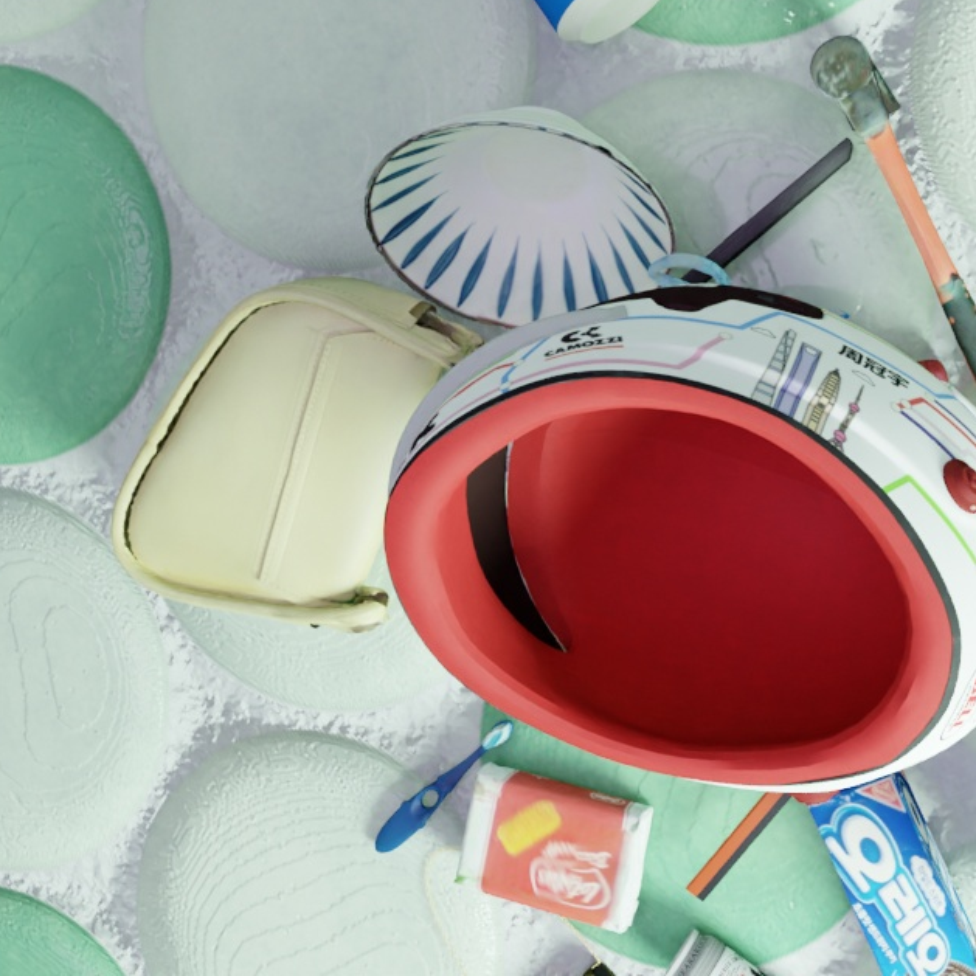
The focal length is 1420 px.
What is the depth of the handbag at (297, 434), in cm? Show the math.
Endpoints: (349, 278), (231, 613)
Real size ≈ 21.8 cm
Size in pixels = √((349 - 231)² + (613 - 278)²) = 355 px
Depth = focal length × real size / size in pixels = 1420 × 21.8 / 355 = 87.2 cm
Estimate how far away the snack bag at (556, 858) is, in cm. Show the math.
Endpoints: (466, 823), (643, 872)
Real size ≈ 11.4 cm
Size in pixels = √((643 - 466)² + (872 - 823)²) = 184 px
Depth = focal length × real size / size in pixels = 1420 × 11.4 / 184 = 88.0 cm
